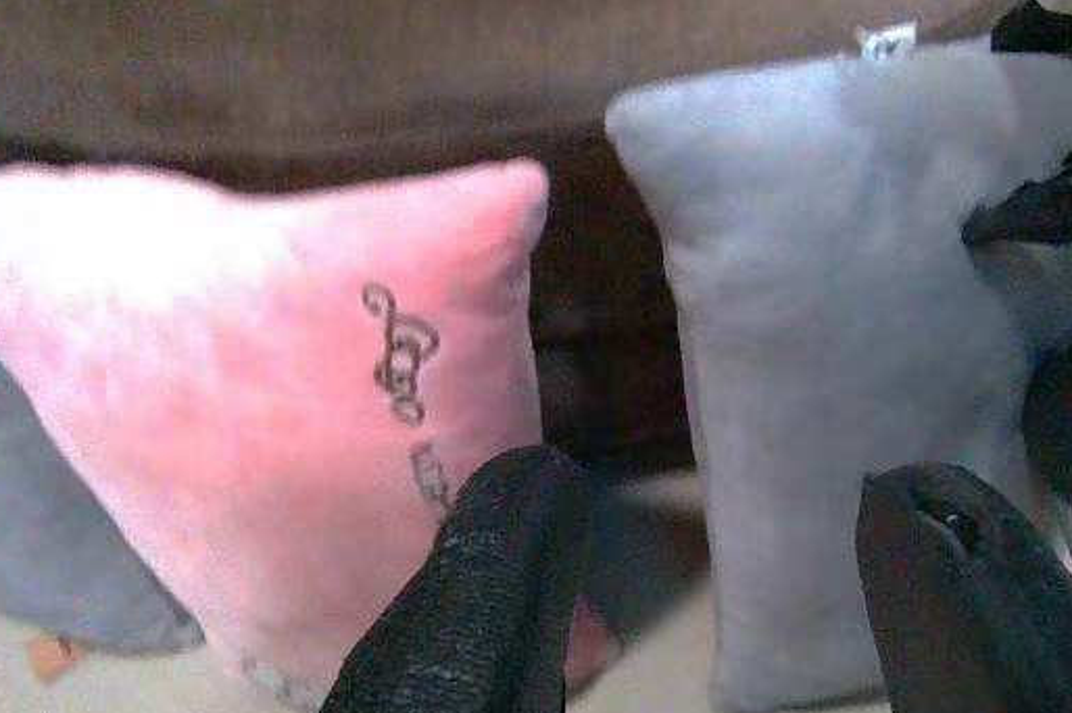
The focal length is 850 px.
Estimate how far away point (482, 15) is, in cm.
35.4
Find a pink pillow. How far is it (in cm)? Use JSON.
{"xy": [276, 380], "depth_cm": 34.3}
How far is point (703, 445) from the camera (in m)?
0.454
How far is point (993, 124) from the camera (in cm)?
31.7
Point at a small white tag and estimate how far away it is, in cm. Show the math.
Pixel: (887, 42)
Edge pixels: (860, 48), (915, 38)
Apparent size = √((915 - 860)² + (48 - 38)²) = 56 px
Physical size ≈ 2.2 cm
Depth = focal length × physical size / apparent size = 850 × 2.2 / 56 = 33.4 cm
